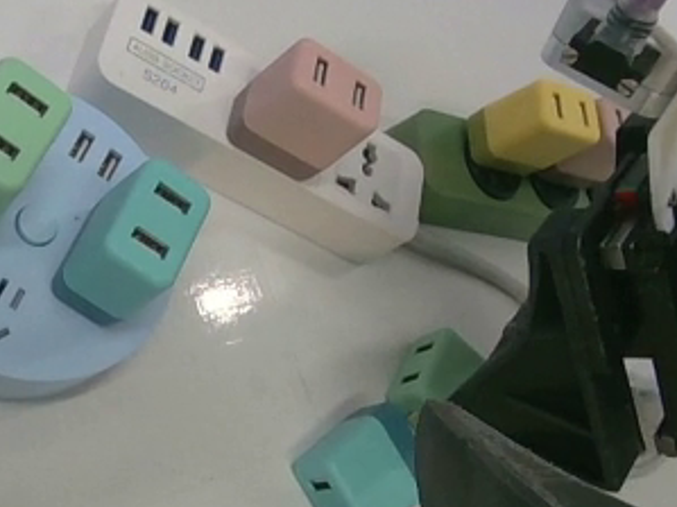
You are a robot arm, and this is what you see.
(1) i want the white power strip at (x=170, y=78) where the yellow cube at (x=537, y=125) is. how far left/right, up/down and forward/back in camera terms?
Solution: 15.8 centimeters right / 0.8 centimeters down / 4.7 centimeters forward
(2) So if the white power strip at (x=170, y=78) were to go to where the pink cube at (x=306, y=112) is, what's that move in the camera's left/right, up/down and forward/back?
Solution: 5.0 centimeters right / 1.8 centimeters down / 2.1 centimeters back
(3) The pink cube at (x=306, y=112) wider than 8.7 centimeters? Answer yes or no.
Solution: no
